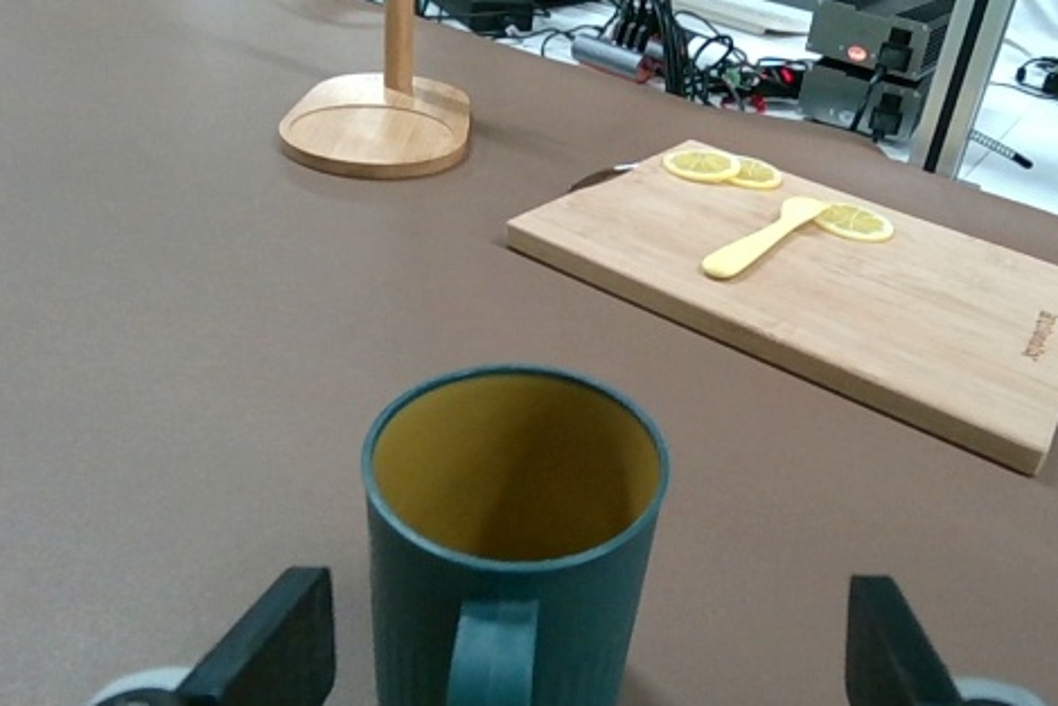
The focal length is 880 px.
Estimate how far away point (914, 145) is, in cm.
74.3
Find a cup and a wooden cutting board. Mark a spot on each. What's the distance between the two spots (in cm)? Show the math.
Cup: pixel (517, 479), depth ≈ 28.8 cm
Wooden cutting board: pixel (948, 332), depth ≈ 50.0 cm
Difference in the image plane ≈ 21.8 cm
Depth difference = 50.0 − 28.8 = 21.2 cm
Straight-line distance = √(difference in the image plane² + depth difference²) = √(21.8² + 21.2²) = 30.4 cm
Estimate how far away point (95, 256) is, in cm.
47.3
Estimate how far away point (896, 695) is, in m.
0.12
